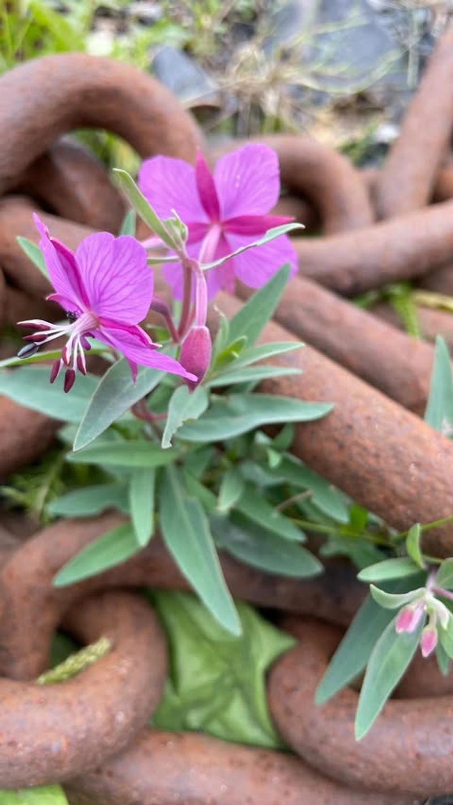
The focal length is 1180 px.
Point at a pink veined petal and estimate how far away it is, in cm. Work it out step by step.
Pixel: (139, 349)
Endpoints: (99, 327), (196, 379)
Apparent size = sqrt((196 - 99)**2 + (379 - 327)**2) = 110 px
Real size ~ 2.3 cm
Distance from the camera = focal length * real size / apparent size = 1180 * 2.3 / 110 = 24.7 cm
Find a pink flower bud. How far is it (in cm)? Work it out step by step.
Pixel: (196, 353)
Endpoints: (192, 389), (200, 327)
Apparent size = sqrt((200 - 192)**2 + (389 - 327)**2) = 63 px
Real size ~ 1.4 cm
Distance from the camera = focal length * real size / apparent size = 1180 * 1.4 / 63 = 26.2 cm
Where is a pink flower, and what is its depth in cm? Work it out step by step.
Pixel: (101, 302)
Endpoints: (36, 215), (135, 377)
Apparent size = sqrt((135 - 36)**2 + (377 - 215)**2) = 190 px
Real size ~ 3.9 cm
Distance from the camera = focal length * real size / apparent size = 1180 * 3.9 / 190 = 24.2 cm
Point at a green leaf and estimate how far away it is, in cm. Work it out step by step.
Pixel: (196, 549)
Endpoints: (163, 473), (233, 633)
Apparent size = sqrt((233 - 163)**2 + (633 - 473)**2) = 175 px
Real size ~ 5.0 cm
Distance from the camera = focal length * real size / apparent size = 1180 * 5.0 / 175 = 33.7 cm
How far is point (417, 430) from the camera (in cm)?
31.8
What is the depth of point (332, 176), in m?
0.434
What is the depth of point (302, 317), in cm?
37.2
